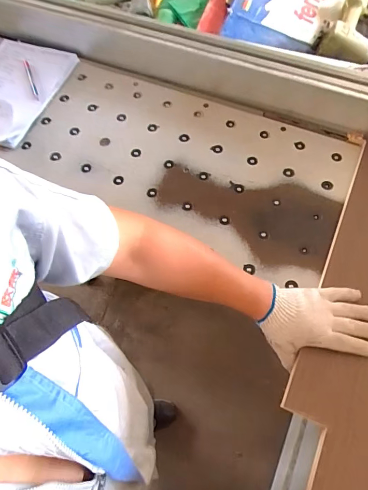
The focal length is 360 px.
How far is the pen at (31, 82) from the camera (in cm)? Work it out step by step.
Opposite edges: (24, 60), (37, 100)
Actual size parallel to the image plane ~ 9.9 cm
Size in the image = sqrt((37 - 24)**2 + (100 - 60)**2) = 42 px
Distance from the camera = focal length * actual size / size in the image = 360 * 9.9 / 42 = 84.9 cm
